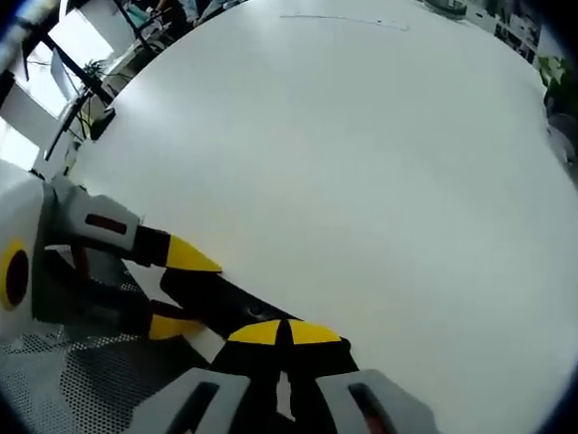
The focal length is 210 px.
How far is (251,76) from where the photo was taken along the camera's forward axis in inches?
9.54

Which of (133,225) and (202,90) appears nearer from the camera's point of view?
(133,225)

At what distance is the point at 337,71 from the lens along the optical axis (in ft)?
0.693

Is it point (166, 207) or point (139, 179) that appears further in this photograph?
point (139, 179)

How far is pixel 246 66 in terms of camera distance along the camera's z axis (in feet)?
0.847

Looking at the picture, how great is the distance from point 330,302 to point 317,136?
0.140 meters

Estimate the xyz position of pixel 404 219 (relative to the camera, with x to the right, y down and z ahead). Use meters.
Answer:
(0.086, 0.002, 0.140)

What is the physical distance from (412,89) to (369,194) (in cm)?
15.8

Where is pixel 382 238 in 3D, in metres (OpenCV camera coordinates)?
(0.067, 0.015, 0.140)

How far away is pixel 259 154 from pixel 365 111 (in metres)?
0.113

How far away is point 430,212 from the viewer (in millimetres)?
137

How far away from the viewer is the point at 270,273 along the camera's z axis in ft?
0.487

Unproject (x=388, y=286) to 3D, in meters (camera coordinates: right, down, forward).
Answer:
(0.068, 0.047, 0.127)

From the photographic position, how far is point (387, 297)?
0.125m

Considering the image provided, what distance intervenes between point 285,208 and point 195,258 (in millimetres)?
78

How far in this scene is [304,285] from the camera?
140mm

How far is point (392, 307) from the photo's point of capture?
0.122 metres

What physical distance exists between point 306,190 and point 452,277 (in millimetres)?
135

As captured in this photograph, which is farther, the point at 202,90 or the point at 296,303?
the point at 202,90

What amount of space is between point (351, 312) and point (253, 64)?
338 millimetres

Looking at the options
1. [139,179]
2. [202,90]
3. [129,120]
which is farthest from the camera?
[129,120]

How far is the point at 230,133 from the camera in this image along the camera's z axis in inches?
8.12

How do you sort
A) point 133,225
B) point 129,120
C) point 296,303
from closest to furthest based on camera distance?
point 133,225 → point 296,303 → point 129,120
